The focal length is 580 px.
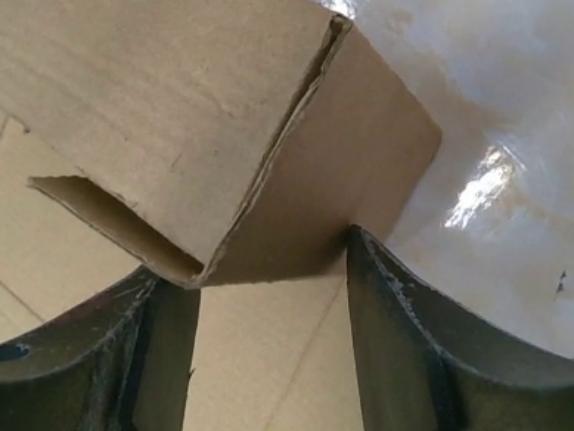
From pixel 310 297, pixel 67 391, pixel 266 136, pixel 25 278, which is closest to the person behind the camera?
pixel 67 391

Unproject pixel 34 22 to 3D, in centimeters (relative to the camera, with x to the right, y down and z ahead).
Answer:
(-5.5, -4.2, 12.1)

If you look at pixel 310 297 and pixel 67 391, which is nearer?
pixel 67 391

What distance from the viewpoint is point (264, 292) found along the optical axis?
198 mm

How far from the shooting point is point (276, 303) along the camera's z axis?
19.6 centimetres

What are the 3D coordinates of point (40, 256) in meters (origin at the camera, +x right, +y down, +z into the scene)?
(-0.103, 0.017, 0.244)

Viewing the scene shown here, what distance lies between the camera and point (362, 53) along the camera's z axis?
104mm

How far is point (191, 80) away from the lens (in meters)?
0.104

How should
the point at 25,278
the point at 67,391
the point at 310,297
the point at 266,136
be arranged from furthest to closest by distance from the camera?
the point at 25,278 > the point at 310,297 > the point at 266,136 > the point at 67,391

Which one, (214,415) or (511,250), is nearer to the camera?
(511,250)

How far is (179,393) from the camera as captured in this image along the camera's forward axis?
12.1 cm

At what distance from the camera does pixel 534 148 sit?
6.35 inches

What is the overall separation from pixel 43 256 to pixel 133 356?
0.585 feet

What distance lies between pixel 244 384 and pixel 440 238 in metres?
0.084

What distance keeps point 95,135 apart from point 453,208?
107 millimetres

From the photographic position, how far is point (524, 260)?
163mm

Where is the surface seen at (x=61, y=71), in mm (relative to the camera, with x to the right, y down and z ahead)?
(-46, -30, 116)

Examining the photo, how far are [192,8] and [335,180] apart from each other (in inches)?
1.82

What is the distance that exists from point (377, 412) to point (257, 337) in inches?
3.70

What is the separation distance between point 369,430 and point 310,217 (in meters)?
0.044

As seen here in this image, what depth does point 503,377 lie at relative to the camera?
66 mm

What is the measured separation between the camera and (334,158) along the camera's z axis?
0.385 feet

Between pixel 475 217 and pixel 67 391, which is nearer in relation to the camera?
pixel 67 391
